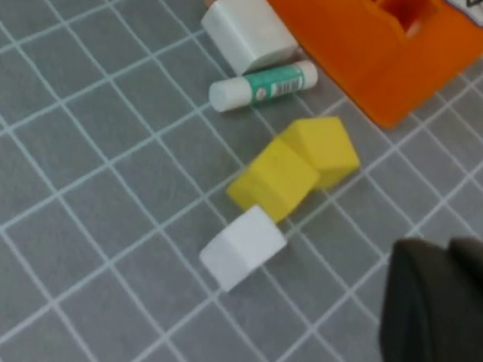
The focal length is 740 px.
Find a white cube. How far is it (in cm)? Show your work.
Position in the image: (244, 248)
Edges: (210, 272), (272, 223)
Span in the image = √((272 − 210)² + (272 − 223)²) = 79 px
Physical span ≈ 4.5 cm
Distance from the camera = focal length × physical span / span in the image = 740 × 4.5 / 79 = 42.2 cm
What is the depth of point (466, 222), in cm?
51.5
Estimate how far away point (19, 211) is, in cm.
40.3
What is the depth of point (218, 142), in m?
0.475
